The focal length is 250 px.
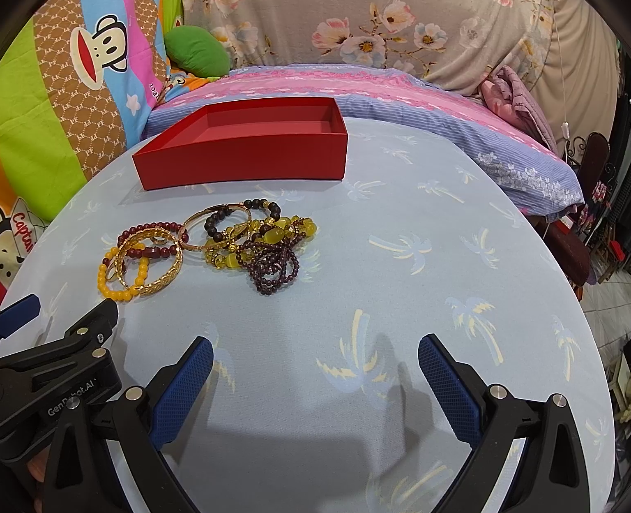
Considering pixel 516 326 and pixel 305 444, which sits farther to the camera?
pixel 516 326

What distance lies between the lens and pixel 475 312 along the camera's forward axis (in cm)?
14.7

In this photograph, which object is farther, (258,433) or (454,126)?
(454,126)

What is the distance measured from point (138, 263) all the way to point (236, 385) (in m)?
0.136

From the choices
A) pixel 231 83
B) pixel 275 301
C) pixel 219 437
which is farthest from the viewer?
pixel 231 83

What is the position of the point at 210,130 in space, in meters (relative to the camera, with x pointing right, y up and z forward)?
(-0.192, 0.234, 0.399)

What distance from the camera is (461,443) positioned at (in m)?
0.089

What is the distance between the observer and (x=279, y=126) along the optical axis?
0.390 metres

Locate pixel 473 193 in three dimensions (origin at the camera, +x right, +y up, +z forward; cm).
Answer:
(19.0, 7.9, 26.0)

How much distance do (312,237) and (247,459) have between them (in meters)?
0.156

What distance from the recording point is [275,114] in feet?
1.323

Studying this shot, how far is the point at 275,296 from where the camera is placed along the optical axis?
156mm

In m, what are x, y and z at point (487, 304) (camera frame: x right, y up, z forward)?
(0.124, -0.033, 0.151)

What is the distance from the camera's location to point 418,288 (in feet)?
0.531

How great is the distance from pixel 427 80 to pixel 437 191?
3.829ft

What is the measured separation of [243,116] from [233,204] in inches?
11.47

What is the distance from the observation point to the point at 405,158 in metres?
0.309

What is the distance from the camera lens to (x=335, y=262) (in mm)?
177

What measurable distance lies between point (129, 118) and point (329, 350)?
608 mm

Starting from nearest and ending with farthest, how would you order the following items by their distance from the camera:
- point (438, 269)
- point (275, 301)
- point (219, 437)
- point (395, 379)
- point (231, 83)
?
point (219, 437) → point (395, 379) → point (275, 301) → point (438, 269) → point (231, 83)

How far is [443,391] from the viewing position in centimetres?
8.1

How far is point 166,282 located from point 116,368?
0.071 metres
